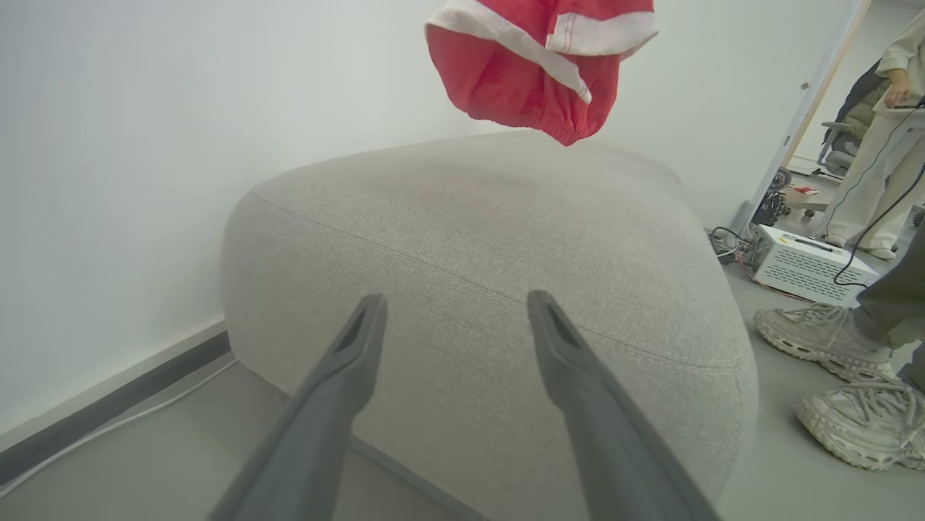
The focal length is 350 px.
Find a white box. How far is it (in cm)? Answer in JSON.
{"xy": [810, 263], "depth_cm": 103.3}
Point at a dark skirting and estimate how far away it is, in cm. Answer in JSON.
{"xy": [108, 406], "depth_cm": 45.8}
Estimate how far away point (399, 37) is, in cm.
69.0
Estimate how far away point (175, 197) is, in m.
0.455
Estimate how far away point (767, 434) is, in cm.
62.0
